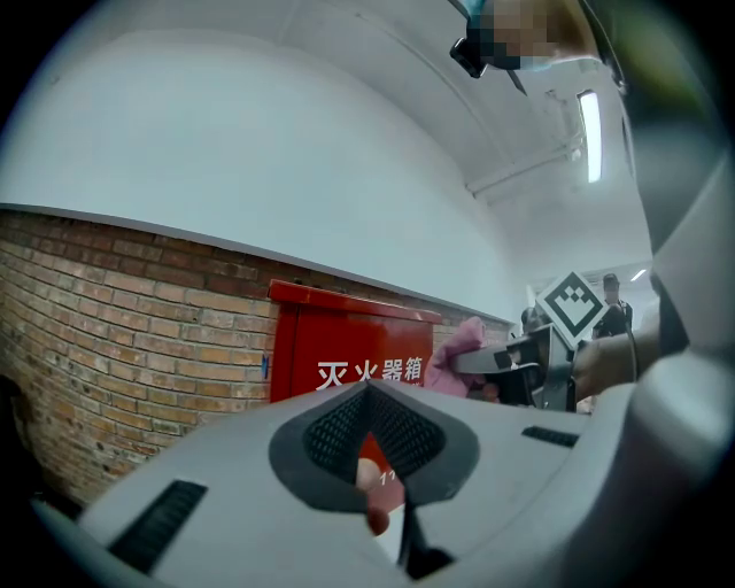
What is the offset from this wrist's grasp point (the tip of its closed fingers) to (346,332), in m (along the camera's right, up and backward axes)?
(-0.040, -0.004, -0.151)

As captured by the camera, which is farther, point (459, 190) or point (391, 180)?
point (459, 190)

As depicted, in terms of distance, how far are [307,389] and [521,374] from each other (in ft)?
0.920

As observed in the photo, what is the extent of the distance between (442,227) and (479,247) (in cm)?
69.6

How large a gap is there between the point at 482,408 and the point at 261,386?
68.2 cm

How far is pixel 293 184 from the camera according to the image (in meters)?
0.529

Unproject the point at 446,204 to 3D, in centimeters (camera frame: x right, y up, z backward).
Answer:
(61.0, 69.8, -118.5)

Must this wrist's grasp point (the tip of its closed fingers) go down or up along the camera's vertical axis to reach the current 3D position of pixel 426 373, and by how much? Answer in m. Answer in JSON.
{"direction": "down", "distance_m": 0.046}

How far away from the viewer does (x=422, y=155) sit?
3.658 ft

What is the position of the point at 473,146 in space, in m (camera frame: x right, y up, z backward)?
(1.223, 1.709, -1.437)

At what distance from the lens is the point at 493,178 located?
1543 millimetres

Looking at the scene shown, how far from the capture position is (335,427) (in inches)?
2.91

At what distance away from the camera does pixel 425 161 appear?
3.689 feet

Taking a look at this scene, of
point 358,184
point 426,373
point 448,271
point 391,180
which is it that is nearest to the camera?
point 426,373

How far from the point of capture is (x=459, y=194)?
1419 mm

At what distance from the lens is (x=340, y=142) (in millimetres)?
669

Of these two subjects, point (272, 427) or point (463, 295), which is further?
point (463, 295)

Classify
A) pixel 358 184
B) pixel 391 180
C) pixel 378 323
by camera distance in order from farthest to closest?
pixel 391 180
pixel 358 184
pixel 378 323

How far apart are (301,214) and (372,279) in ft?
1.195

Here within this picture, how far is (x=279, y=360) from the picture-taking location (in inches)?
8.07

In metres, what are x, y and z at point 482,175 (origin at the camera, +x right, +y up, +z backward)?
(1.530, 1.590, -1.771)

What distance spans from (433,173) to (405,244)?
843 mm

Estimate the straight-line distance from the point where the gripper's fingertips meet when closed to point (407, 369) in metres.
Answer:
0.245

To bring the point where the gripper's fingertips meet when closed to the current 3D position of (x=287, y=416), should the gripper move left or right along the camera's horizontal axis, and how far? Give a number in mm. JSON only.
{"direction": "left", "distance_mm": 44}

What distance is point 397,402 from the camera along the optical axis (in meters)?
0.082

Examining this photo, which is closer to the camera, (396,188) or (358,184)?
(358,184)

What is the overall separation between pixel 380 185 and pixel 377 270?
45.5 centimetres
